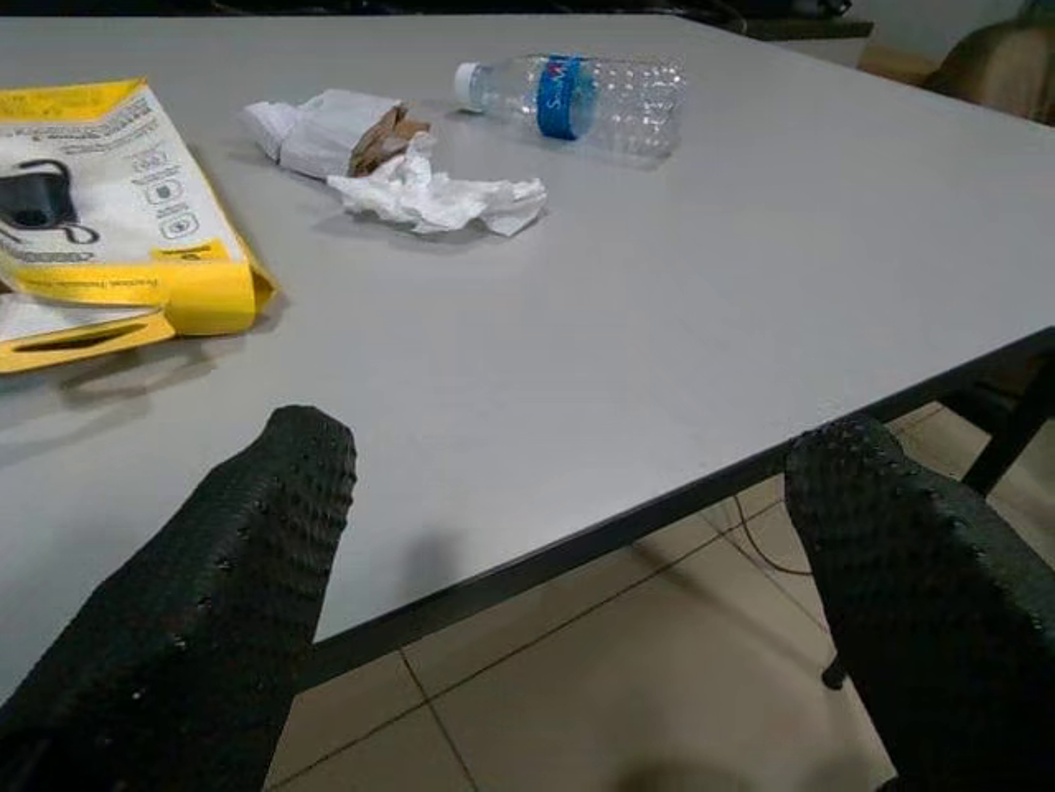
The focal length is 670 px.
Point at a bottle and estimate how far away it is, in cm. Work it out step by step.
Pixel: (617, 106)
Endpoints: (457, 97), (678, 111)
Span in pixels = √((678 − 457)² + (111 − 97)²) = 221 px
Actual span ≈ 14.8 cm
Distance from the camera = focal length × actual span / span in pixels = 670 × 14.8 / 221 = 44.9 cm
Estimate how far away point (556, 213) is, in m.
0.346
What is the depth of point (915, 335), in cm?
28.2
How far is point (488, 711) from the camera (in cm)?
83.0
